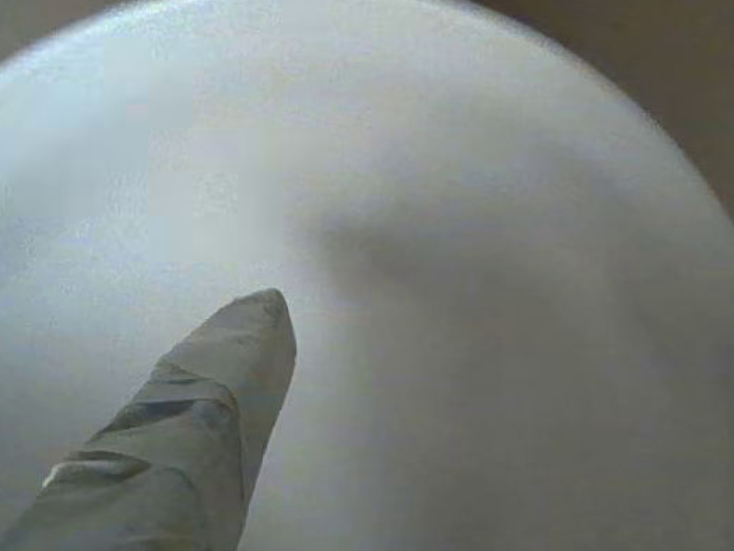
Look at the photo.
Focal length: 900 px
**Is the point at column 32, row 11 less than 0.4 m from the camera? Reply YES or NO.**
YES.

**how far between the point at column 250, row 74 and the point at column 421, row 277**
Approximately 0.038 m.

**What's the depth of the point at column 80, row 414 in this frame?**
Approximately 0.139 m.

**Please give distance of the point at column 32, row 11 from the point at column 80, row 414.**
Approximately 0.092 m.

